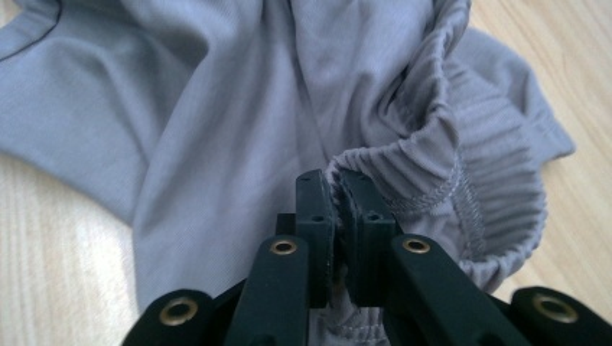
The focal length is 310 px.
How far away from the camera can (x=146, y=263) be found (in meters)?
0.098

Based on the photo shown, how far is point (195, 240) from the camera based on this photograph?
10.6 cm

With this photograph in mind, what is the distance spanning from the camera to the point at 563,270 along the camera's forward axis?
153mm

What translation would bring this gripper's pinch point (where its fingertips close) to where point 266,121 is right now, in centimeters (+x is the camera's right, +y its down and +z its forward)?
(-2.6, -2.9, 2.7)

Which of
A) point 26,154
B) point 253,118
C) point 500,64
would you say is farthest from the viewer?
point 500,64

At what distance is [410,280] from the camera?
0.058 meters

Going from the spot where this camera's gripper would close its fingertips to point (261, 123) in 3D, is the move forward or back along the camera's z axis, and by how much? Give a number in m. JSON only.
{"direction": "forward", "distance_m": 0.027}

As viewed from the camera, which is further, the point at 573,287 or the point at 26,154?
the point at 573,287

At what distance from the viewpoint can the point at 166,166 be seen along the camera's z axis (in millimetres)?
111

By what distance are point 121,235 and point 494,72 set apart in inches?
7.98

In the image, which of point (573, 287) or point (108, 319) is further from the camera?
point (573, 287)

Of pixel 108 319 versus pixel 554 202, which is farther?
pixel 554 202

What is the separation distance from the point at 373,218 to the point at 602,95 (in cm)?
22.5

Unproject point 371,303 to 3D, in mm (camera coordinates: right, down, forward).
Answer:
(16, 32, 77)

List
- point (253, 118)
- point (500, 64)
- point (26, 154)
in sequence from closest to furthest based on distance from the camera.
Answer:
point (26, 154) → point (253, 118) → point (500, 64)

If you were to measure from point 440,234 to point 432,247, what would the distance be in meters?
0.060

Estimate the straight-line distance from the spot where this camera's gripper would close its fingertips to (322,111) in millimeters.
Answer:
47

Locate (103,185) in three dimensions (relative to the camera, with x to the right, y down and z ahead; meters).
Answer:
(-0.070, 0.004, 0.108)

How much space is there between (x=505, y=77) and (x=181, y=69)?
17.8 centimetres

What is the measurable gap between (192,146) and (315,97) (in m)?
0.059

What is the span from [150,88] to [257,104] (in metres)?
0.048

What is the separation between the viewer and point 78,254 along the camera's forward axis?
4.59 inches

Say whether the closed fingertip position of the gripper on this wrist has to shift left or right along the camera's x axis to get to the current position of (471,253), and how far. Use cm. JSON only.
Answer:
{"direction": "right", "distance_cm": 5.7}

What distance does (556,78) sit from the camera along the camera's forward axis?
0.200 m

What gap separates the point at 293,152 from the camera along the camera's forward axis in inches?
5.57

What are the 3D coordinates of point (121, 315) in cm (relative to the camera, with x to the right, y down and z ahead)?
(-6.6, 5.2, 11.3)

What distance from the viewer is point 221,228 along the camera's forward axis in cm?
11.3
